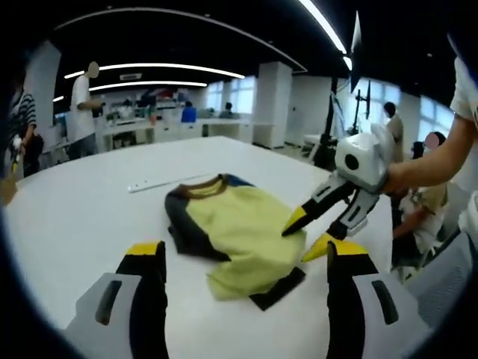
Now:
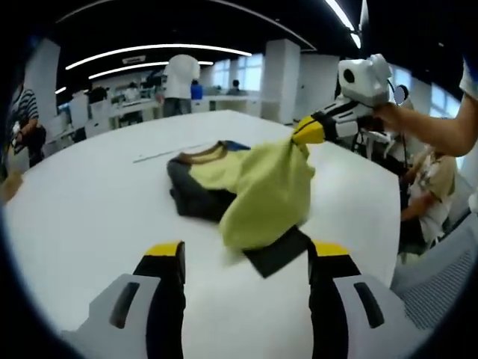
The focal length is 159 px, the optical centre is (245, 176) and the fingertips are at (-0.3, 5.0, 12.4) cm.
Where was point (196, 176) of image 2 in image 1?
[194, 212]
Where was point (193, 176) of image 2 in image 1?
[191, 212]
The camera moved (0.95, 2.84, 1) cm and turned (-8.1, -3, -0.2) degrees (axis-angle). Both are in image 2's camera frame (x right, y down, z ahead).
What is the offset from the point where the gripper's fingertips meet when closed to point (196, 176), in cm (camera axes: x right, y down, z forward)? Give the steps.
Same point in image 1: (194, 212)
Lens distortion: too large to triangulate
Depth by eye ~ 30.8 cm
Right of the camera ~ -9.9 cm
Down from the camera ~ -0.1 cm
From the fingertips = (right, down, depth) - fingertips = (-9.9, -0.1, 30.8) - (-0.3, 5.0, 12.4) = (-9.6, -5.1, 18.4) cm
Between the fingers? no
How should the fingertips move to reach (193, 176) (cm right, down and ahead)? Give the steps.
Same point in image 1: (191, 212)
Lens distortion: too large to triangulate
Depth by eye ~ 30.7 cm
Right of the camera ~ -10.5 cm
Down from the camera ~ -0.1 cm
From the fingertips = (right, down, depth) - fingertips = (-10.5, -0.1, 30.7) - (-0.3, 5.0, 12.4) = (-10.2, -5.1, 18.3) cm
Between the fingers? no
